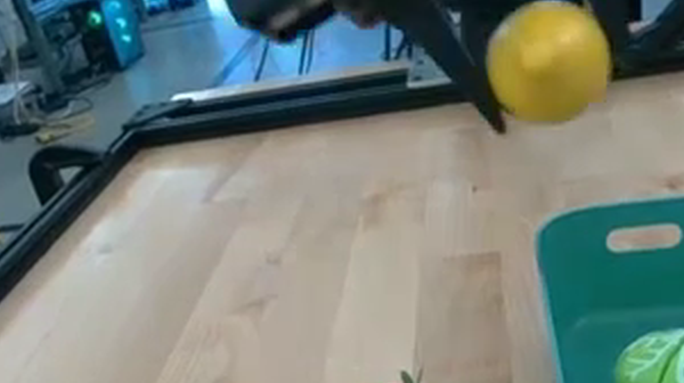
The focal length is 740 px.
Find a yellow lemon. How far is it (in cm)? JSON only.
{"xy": [548, 55], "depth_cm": 23.9}
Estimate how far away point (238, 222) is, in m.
0.546
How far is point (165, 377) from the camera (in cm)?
40.0
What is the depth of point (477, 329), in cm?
38.0
